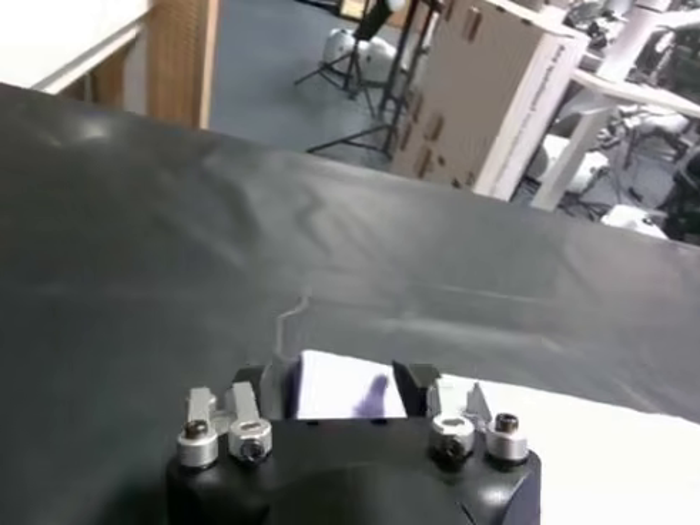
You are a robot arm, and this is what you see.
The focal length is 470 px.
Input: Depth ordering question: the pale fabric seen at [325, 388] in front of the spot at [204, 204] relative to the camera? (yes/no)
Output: Yes.
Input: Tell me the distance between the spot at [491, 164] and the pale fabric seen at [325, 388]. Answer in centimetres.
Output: 110 cm.
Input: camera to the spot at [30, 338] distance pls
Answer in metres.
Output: 0.20 m.
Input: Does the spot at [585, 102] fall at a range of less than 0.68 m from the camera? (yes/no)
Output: No.
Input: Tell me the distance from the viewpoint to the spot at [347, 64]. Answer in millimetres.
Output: 3467 mm.
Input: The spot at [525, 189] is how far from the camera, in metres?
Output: 2.73 m.
